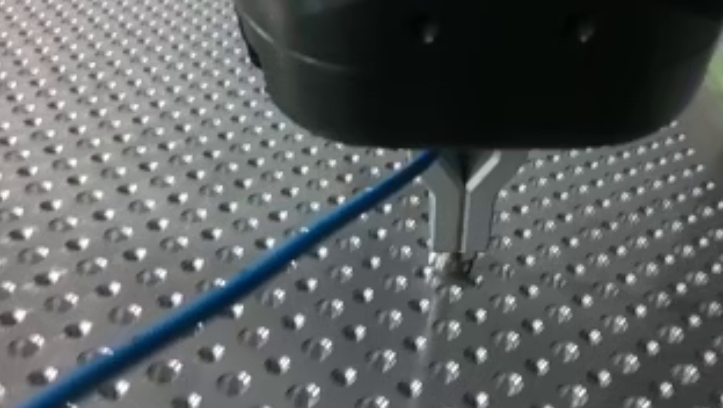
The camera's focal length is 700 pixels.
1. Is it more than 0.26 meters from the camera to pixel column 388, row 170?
Yes
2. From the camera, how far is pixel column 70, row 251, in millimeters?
248
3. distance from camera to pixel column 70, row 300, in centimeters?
22.9
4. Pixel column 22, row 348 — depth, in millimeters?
209
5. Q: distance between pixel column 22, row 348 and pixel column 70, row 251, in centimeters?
4.7
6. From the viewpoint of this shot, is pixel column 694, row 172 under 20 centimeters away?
No
